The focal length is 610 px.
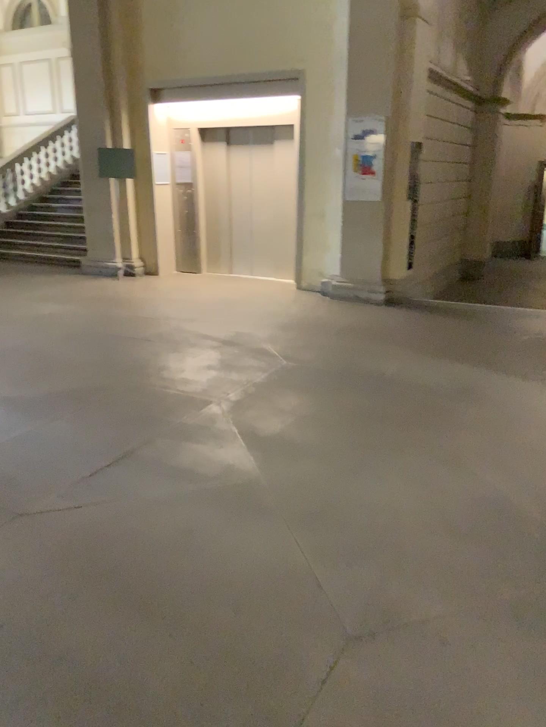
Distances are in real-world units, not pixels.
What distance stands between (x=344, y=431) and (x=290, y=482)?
71cm

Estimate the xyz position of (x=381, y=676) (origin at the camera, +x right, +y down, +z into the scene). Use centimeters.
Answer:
(34, 99, 188)

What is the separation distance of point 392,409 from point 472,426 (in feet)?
1.68

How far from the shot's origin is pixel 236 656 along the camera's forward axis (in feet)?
6.40

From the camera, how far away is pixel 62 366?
475 cm

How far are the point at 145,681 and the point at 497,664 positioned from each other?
1.11m

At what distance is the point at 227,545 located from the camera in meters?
2.54

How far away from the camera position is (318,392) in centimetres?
427

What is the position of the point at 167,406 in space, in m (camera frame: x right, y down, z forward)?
(-0.69, 0.34, 4.03)

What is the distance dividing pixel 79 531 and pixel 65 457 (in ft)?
2.55

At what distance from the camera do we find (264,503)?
287 cm

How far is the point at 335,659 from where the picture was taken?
195 centimetres

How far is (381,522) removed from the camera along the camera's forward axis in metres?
2.71

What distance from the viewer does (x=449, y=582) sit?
2311 millimetres

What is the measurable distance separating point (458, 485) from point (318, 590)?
1102 mm

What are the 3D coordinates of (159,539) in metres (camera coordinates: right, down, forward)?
(-0.48, 0.78, 2.57)

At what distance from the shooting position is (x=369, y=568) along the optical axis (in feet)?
7.86

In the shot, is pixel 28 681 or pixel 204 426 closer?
pixel 28 681

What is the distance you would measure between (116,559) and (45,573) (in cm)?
27
